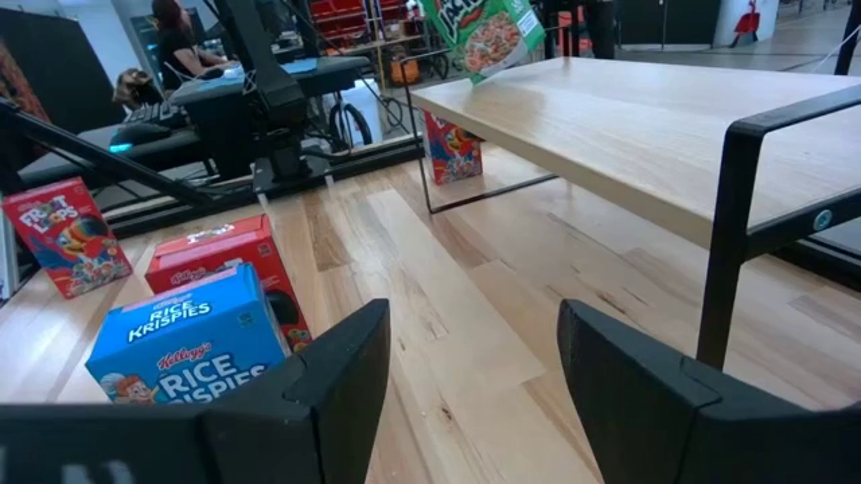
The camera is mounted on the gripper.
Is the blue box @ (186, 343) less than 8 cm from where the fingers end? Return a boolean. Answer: false
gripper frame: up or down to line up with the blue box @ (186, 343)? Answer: The gripper should go down.
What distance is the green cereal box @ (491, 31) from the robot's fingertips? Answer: It's 40.3 cm.
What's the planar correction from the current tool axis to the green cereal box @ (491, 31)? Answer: Move 4.4 cm right and 10.6 cm up.
